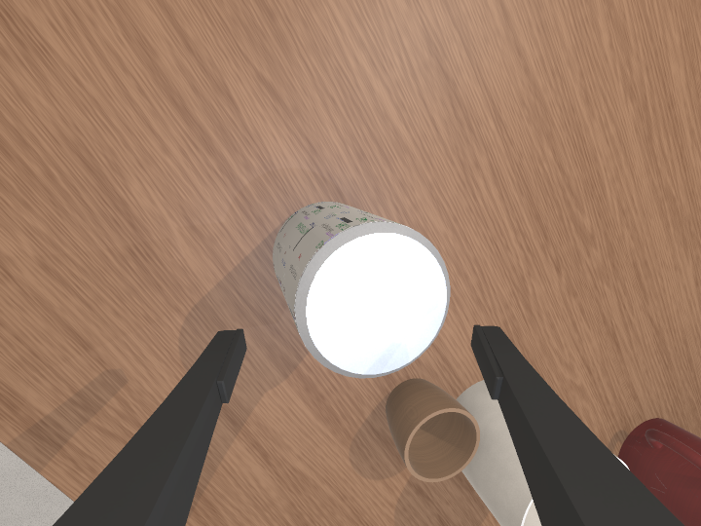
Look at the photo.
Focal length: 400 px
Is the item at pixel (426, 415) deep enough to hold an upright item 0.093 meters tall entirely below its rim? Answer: no
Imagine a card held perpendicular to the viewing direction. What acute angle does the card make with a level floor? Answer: ~21 deg
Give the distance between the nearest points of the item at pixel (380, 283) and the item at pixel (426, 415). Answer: ~0.081 meters
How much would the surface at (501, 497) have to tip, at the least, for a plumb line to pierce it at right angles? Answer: ~90 deg
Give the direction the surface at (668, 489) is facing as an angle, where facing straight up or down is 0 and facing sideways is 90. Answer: ~88 deg
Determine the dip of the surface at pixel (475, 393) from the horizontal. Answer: ~87 deg
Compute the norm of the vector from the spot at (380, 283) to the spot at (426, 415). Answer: ~0.140 meters
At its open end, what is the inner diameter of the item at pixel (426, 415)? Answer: ~0.053 meters
